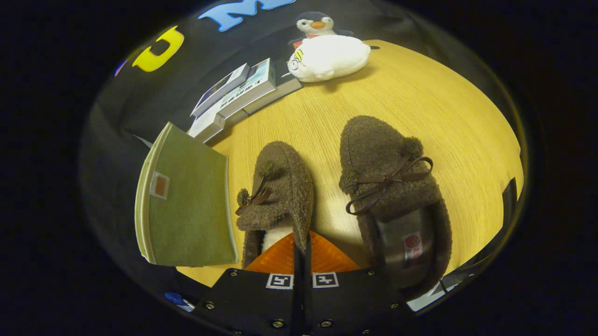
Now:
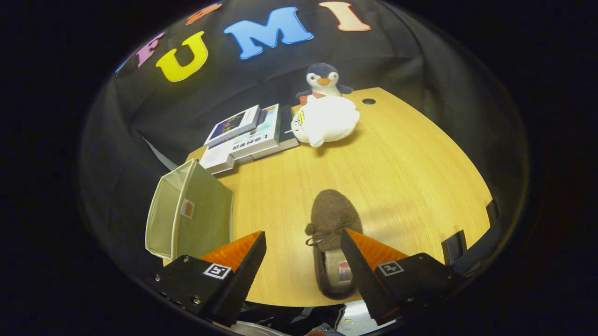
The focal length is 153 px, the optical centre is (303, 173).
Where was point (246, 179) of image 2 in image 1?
[241, 137]
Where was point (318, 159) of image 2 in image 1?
[330, 95]
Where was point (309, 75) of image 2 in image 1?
[299, 22]
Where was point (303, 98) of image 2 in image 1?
[298, 43]
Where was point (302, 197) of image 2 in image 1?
[319, 142]
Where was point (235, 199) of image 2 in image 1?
[229, 166]
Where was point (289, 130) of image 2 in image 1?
[287, 73]
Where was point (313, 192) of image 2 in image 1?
[334, 132]
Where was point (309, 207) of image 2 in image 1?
[334, 151]
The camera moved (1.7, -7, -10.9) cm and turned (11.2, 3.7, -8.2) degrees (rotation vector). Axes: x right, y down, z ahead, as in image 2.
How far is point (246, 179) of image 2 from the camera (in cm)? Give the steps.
In image 1: (241, 137)
Lens distortion: too large to triangulate
Depth by eye ≈ 44.2 cm
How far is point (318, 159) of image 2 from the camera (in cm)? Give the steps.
In image 1: (330, 95)
Lens distortion: too large to triangulate
Depth by eye ≈ 40.2 cm
